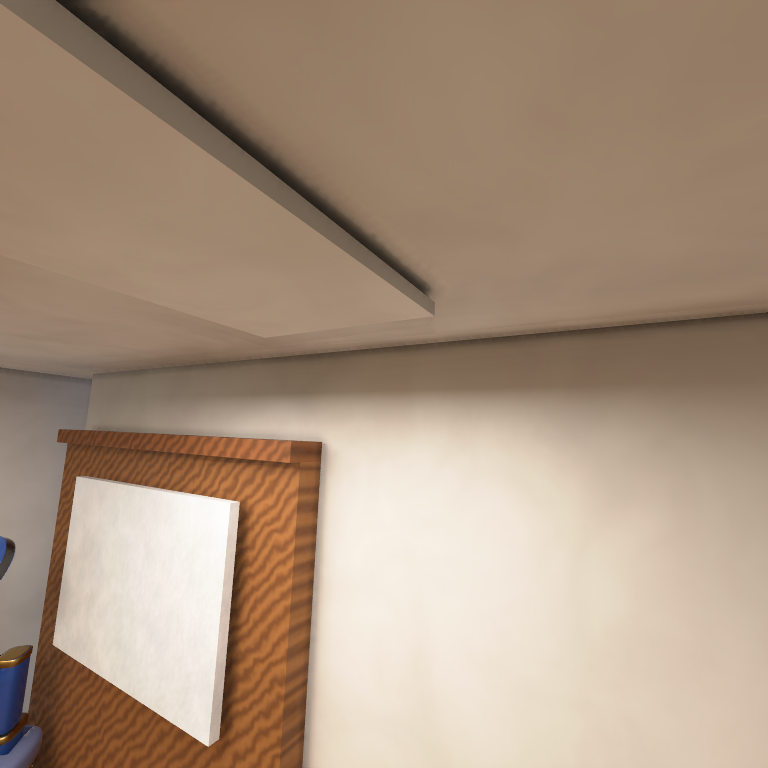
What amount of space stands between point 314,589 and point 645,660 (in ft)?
3.144

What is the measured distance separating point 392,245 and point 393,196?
0.432 feet

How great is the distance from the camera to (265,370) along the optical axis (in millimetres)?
1642

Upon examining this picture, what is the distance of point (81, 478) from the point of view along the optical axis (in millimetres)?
1894

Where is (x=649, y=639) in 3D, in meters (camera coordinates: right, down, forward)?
(0.600, 0.578, 0.903)

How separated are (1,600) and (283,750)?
2.071 m

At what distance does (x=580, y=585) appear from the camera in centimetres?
98.4

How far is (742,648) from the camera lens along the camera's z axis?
32.50 inches

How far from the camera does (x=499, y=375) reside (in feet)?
3.793

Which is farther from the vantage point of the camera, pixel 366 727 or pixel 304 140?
pixel 366 727

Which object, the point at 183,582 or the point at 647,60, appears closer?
the point at 647,60

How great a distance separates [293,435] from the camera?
4.980ft

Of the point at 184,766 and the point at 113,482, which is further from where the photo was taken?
the point at 113,482

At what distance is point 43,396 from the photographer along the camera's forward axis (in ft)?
7.927

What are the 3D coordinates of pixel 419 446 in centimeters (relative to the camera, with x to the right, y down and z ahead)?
(11.1, 19.6, 125.1)

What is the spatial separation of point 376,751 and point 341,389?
3.632 ft

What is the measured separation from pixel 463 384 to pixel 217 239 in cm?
83.5

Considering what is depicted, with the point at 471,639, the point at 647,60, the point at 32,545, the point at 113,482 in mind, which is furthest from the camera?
the point at 32,545

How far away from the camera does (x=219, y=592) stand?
133.6cm

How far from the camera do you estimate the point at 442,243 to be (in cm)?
63.2

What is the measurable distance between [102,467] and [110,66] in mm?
2137

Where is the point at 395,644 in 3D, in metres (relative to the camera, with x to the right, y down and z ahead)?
(0.035, 0.784, 1.201)

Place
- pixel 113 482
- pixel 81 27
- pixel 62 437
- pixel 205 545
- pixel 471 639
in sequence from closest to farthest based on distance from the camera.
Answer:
pixel 81 27 → pixel 471 639 → pixel 205 545 → pixel 113 482 → pixel 62 437
